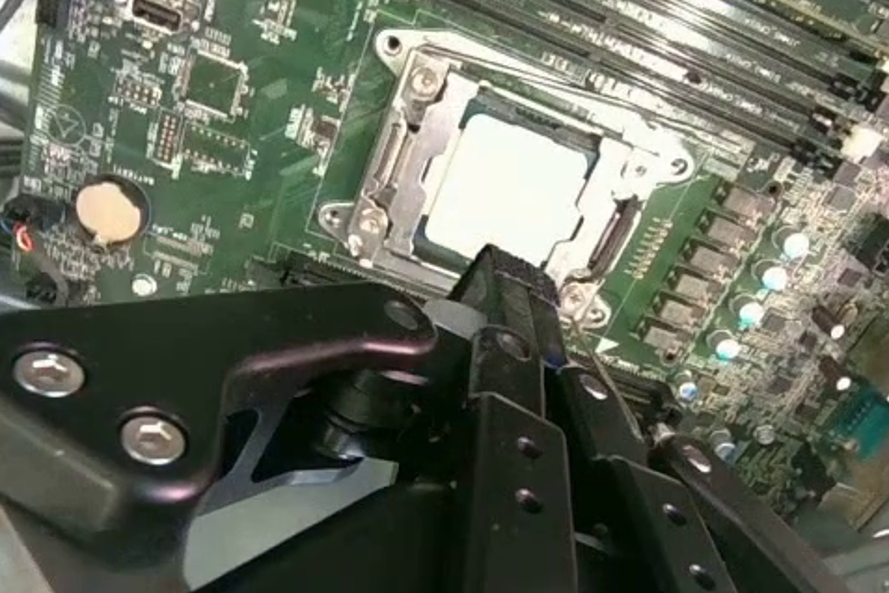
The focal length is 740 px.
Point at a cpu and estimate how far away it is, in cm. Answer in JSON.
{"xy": [504, 191], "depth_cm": 22.6}
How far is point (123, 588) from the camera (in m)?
0.069
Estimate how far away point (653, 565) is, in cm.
8.5
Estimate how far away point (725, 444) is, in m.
0.273
